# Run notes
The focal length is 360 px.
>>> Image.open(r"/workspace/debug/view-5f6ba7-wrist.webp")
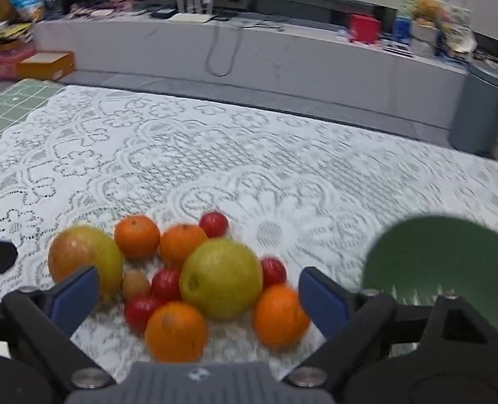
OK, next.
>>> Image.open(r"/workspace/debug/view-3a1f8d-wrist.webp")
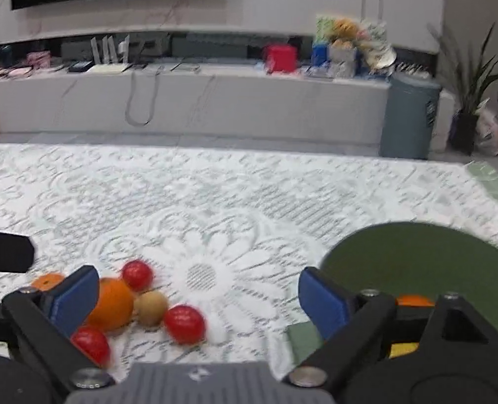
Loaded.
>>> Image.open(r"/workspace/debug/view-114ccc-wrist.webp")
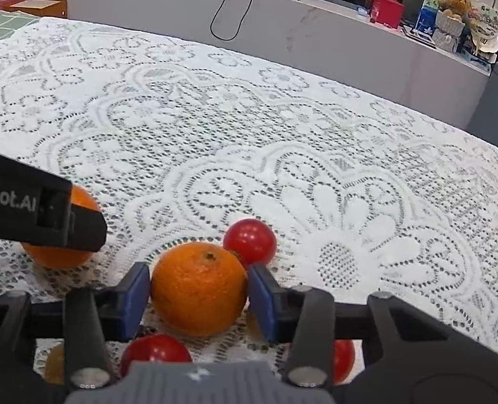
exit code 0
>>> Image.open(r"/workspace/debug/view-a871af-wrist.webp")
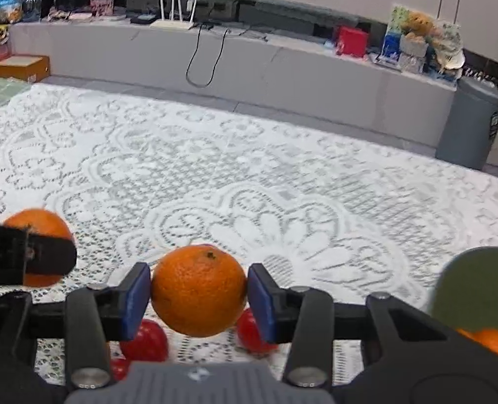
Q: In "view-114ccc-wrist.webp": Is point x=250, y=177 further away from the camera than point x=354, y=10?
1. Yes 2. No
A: 2. No
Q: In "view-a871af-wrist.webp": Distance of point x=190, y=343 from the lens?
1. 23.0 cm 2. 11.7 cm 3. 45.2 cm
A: 1. 23.0 cm
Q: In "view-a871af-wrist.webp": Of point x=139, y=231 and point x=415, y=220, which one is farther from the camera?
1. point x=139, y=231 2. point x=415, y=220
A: 2. point x=415, y=220
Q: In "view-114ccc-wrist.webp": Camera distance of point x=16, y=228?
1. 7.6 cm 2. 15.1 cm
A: 1. 7.6 cm
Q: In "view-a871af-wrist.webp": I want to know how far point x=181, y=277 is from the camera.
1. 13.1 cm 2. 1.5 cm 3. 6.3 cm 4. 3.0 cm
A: 1. 13.1 cm
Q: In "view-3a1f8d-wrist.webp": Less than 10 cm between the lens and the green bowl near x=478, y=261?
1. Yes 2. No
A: 2. No
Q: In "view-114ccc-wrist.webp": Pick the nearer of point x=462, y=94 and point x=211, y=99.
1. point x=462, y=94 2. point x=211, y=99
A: 2. point x=211, y=99
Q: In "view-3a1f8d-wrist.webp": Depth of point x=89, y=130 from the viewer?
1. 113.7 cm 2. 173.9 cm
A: 2. 173.9 cm
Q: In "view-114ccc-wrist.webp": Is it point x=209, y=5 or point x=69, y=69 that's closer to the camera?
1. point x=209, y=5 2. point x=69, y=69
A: 2. point x=69, y=69
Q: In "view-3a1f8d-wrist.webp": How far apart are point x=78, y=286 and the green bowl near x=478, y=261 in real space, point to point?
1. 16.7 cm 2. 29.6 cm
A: 2. 29.6 cm
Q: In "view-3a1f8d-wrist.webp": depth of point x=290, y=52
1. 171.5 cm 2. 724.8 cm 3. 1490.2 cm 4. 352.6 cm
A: 1. 171.5 cm
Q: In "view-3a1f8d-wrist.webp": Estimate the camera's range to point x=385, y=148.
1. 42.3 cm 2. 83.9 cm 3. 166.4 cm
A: 3. 166.4 cm
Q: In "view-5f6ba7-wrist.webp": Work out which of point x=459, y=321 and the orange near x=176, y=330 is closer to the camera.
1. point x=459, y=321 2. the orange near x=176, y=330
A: 1. point x=459, y=321
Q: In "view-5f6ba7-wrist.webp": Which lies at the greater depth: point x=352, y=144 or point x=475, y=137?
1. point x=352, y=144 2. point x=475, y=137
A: 2. point x=475, y=137
